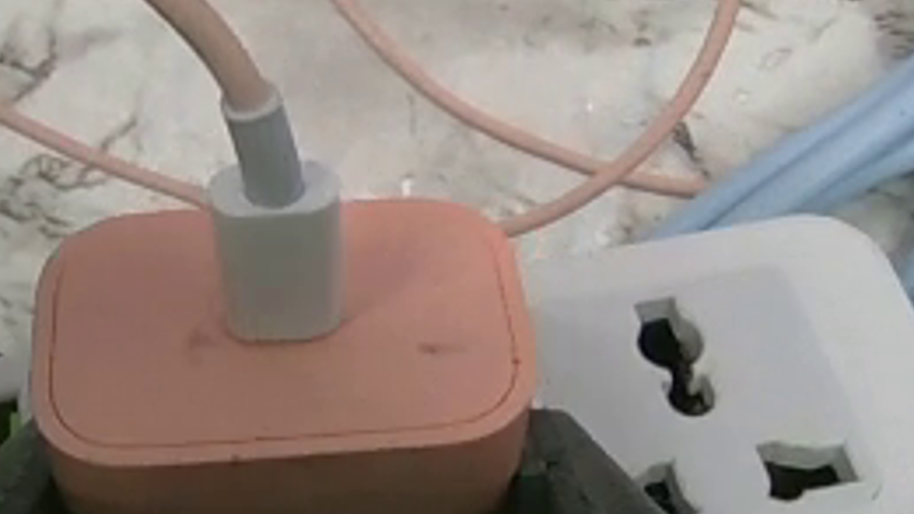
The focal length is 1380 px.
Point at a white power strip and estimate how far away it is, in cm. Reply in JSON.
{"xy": [814, 449], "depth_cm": 15.8}
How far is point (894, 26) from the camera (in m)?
0.25
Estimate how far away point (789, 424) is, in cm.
16.0
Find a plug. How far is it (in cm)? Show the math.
Position in the image: (285, 505)
Opposite edges: (49, 454), (525, 428)
Span in pixels = √((525 − 49)² + (454 − 428)²) = 477 px
True span ≈ 3.8 cm
Depth = focal length × true span ÷ span in pixels = 1380 × 3.8 ÷ 477 = 11.0 cm
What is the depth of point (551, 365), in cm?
16.9
